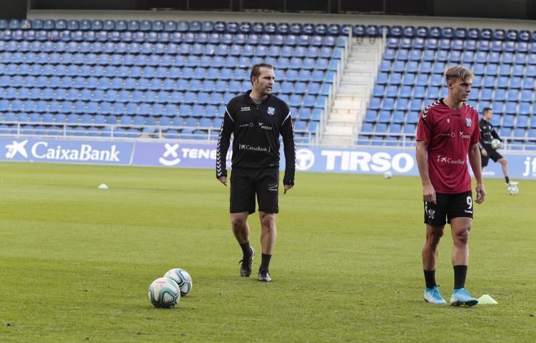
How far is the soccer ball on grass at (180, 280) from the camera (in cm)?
1645.3
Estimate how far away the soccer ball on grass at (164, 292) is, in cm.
1521.9
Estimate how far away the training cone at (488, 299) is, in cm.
1656.2
